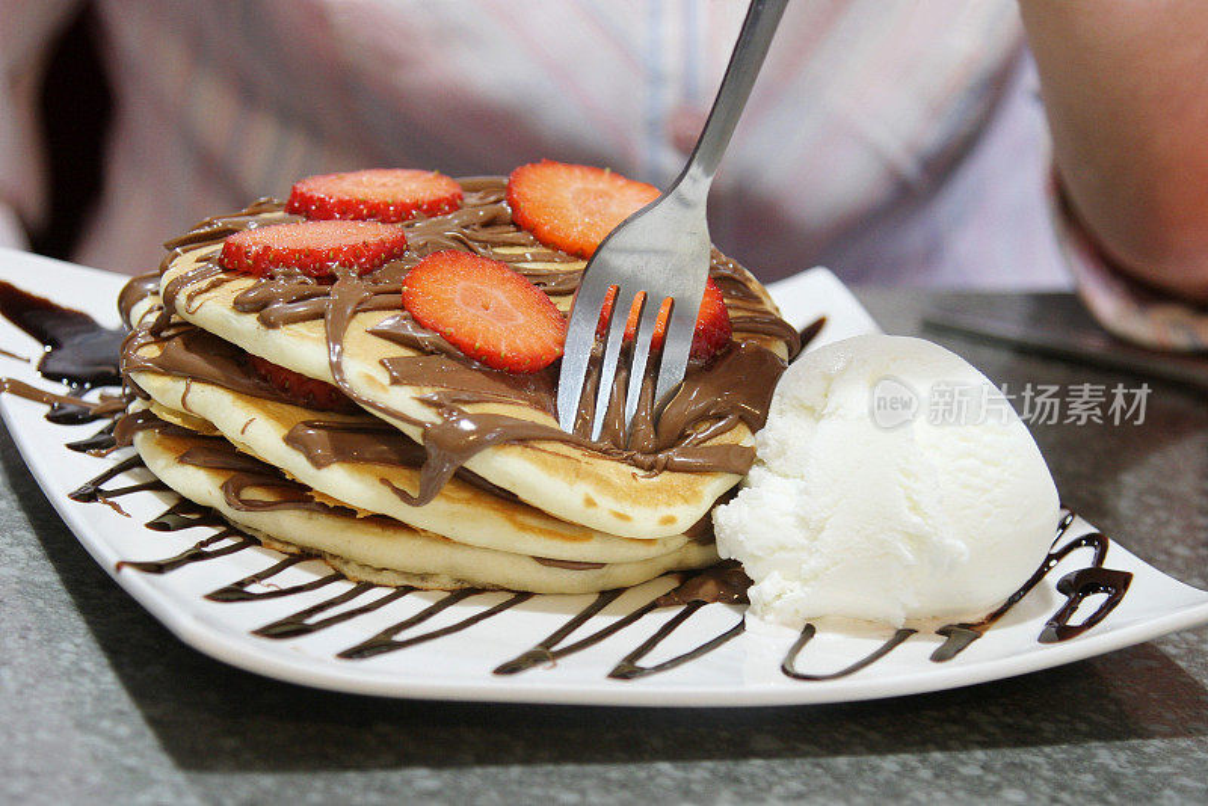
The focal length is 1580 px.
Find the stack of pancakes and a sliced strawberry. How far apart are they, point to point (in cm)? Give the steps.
Stack of pancakes: pixel (428, 418), depth ≈ 28.5 cm
Sliced strawberry: pixel (314, 246), depth ≈ 31.3 cm
Difference in the image plane ≈ 4.2 cm
Depth difference = 31.3 - 28.5 = 2.8 cm
Straight-line distance = sqrt(difference in the image plane^2 + depth difference^2) = sqrt(4.2^2 + 2.8^2) = 5.0 cm
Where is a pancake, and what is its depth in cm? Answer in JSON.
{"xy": [491, 397], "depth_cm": 29.4}
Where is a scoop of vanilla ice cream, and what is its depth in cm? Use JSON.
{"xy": [890, 491], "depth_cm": 29.5}
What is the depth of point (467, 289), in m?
0.31
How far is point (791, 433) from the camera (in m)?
0.31
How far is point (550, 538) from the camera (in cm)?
29.5
